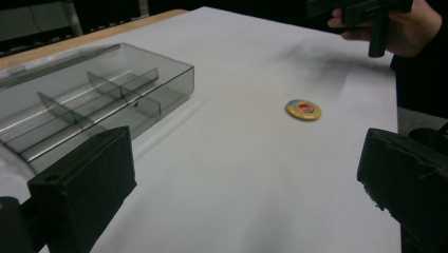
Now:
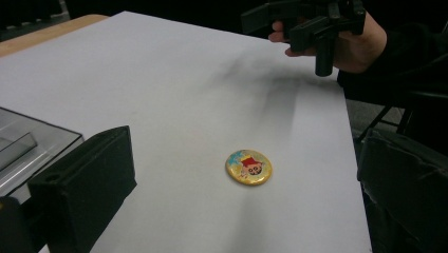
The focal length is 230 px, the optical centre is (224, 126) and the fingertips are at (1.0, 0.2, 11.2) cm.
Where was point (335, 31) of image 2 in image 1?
[386, 9]
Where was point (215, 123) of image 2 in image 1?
[277, 82]
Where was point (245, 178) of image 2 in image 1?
[300, 114]
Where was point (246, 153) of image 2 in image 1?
[302, 101]
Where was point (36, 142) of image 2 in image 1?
[157, 76]
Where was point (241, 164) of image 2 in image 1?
[297, 106]
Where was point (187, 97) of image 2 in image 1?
[255, 65]
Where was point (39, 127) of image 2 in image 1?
[163, 63]
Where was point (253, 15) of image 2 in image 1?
[316, 2]
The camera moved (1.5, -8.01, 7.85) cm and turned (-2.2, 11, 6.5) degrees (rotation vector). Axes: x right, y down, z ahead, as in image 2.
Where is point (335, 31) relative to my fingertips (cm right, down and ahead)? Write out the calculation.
In image 1: (386, 9)
Lens distortion: small
Corrected for the turn = (386, 9) rotated by (2.2, -11, -6.5) degrees = (317, -4)
Disparity in y = -4 - 31 = -35 px
Pixels from centre = -4 - 126 = -130 px
Depth = (focal length * move down - pixels from centre * move ahead) / disparity = (230 * (-8.01) - (-130) * 7.85) / (-35) = (-1842.3 - (-1020.5)) / (-35) = -821.8 / (-35) = 23.5 cm
Right of the camera ~ 11.4 cm
Down from the camera ~ -9.8 cm
From the fingertips = (right, down, depth) - fingertips = (11.4, -9.8, 23.5) - (1.0, 0.2, 11.2) = (10.4, -10.0, 12.3) cm
Is that point where the fingertips would close? no
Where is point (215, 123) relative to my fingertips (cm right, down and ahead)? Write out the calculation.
In image 1: (277, 82)
Lens distortion: small
Corrected for the turn = (277, 82) rotated by (2.2, -11, -6.5) degrees = (227, 71)
Disparity in y = 71 - 123 = -52 px
Pixels from centre = 71 - 126 = -55 px
Depth = (focal length * move down - pixels from centre * move ahead) / disparity = (230 * (-8.01) - (-55) * 7.85) / (-52) = (-1842.3 - (-431.75)) / (-52) = -1410.55 / (-52) = 27.1 cm
Right of the camera = (x - centre x) * depth / focal length = (215 - 224) * 27.1 / 230 = -1.1 cm
Down from the camera = (y - centre y) * depth / focal length = (123 - 126) * 27.1 / 230 = -0.4 cm
From the fingertips = (right, down, depth) - fingertips = (-1.1, -0.4, 27.1) - (1.0, 0.2, 11.2) = (-2.1, -0.6, 15.9) cm
Is that point where the fingertips would close? no
